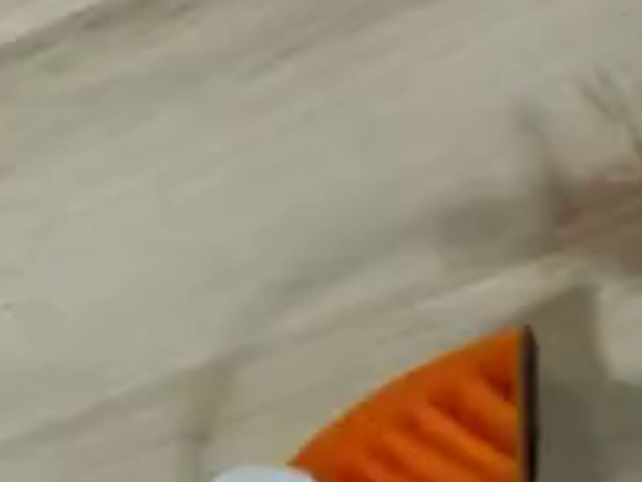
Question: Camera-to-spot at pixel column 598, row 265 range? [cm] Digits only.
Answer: 40.4

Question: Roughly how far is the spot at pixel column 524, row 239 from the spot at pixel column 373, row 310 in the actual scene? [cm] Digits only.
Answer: 6.0

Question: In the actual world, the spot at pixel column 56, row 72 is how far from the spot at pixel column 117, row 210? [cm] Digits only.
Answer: 5.5

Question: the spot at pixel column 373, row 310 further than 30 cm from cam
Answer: Yes

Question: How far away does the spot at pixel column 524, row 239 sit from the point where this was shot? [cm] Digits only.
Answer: 41.2

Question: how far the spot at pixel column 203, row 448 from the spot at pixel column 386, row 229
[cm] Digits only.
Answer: 10.5

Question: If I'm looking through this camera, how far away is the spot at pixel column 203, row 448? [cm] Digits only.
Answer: 43.9

